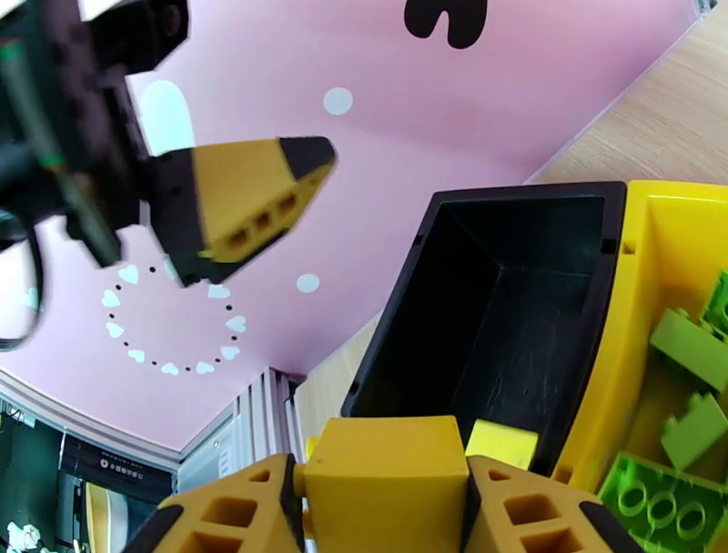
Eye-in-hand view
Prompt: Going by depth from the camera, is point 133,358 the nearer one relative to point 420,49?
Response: no

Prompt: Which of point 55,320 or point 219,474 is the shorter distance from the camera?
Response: point 55,320

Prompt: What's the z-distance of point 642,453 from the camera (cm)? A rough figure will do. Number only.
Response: 14

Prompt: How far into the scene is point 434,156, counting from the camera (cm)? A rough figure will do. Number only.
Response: 32

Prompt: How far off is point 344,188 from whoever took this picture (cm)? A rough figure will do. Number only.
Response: 32

